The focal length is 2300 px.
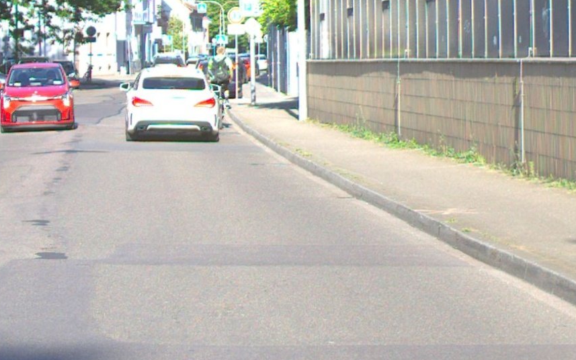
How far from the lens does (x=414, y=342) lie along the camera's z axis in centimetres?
1311

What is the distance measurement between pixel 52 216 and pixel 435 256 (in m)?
5.52

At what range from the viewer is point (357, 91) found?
4564 cm

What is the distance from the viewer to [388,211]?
2490cm

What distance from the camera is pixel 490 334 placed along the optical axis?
44.4 feet

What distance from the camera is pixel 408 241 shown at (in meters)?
20.5

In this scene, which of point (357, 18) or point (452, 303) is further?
point (357, 18)

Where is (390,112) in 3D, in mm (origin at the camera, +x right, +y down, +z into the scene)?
(1800, -1188, 40686)

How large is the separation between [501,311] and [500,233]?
4.85 meters

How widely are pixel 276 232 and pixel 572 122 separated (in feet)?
16.0

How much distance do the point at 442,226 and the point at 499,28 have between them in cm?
923

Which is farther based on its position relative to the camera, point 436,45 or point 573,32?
point 436,45

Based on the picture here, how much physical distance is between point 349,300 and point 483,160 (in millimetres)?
15160

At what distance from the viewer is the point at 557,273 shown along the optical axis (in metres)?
16.2

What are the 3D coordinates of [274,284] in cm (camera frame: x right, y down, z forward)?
(-10, 74, 1655)

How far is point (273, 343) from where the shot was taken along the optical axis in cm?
1299

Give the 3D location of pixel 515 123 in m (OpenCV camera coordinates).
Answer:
(2.81, -0.70, 28.57)

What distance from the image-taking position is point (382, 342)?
42.9 feet

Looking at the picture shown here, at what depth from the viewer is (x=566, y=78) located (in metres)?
25.3

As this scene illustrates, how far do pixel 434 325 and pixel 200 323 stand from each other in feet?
4.67

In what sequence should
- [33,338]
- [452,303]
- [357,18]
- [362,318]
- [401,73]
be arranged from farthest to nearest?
[357,18]
[401,73]
[452,303]
[362,318]
[33,338]

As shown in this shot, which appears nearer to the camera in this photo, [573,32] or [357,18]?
[573,32]

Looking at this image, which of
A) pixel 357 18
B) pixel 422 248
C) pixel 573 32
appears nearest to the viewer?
pixel 422 248
